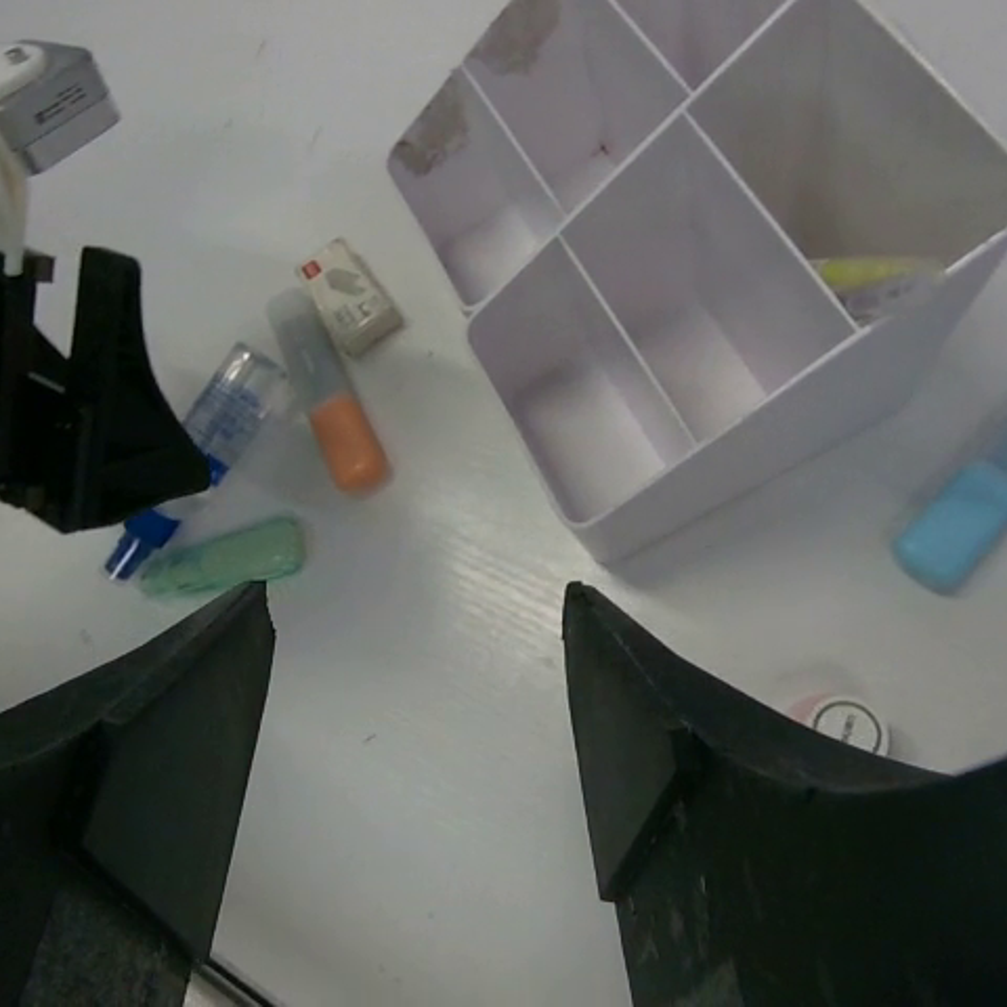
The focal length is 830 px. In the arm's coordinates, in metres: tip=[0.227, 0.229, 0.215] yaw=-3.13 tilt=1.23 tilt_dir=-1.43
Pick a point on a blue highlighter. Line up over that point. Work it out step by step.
Blue highlighter: pixel (995, 494)
Where the gripper would land: (603, 701)
Error right in the picture ≈ 0.146 m
Error up in the picture ≈ 0.066 m
Picture right, in the arm's axes = (cos(yaw), sin(yaw)) = (cos(-3.13), sin(-3.13)) = (-1.000, -0.012)
Picture up, in the arm's axes = (-sin(yaw), cos(yaw)) = (0.012, -1.000)
Move = error right × picture right + error up × picture up = 0.146 × (-1.000, -0.012) + 0.066 × (0.012, -1.000) = (-0.145, -0.068) m
Goal = tip + move = (0.227, 0.229) + (-0.145, -0.068) = (0.082, 0.161) m
Length of the move = √((-0.145)² + (-0.068)²) = 0.160 m
Lined up already (within 0.02 m)? 0.160 ≥ 0.02, so no
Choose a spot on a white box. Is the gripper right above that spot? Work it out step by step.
White box: pixel (764, 452)
Where the gripper would land: (603, 701)
Error right in the picture ≈ 0.069 m
Error up in the picture ≈ 0.077 m
Picture right, in the arm's axes = (cos(yaw), sin(yaw)) = (cos(-3.13), sin(-3.13)) = (-1.000, -0.012)
Picture up, in the arm's axes = (-sin(yaw), cos(yaw)) = (0.012, -1.000)
Move = error right × picture right + error up × picture up = 0.069 × (-1.000, -0.012) + 0.077 × (0.012, -1.000) = (-0.068, -0.078) m
Goal = tip + move = (0.227, 0.229) + (-0.068, -0.078) = (0.159, 0.151) m
Length of the move = √((-0.068)² + (-0.078)²) = 0.103 m
Lined up (within 0.02 m)? 0.103 ≥ 0.02, so no
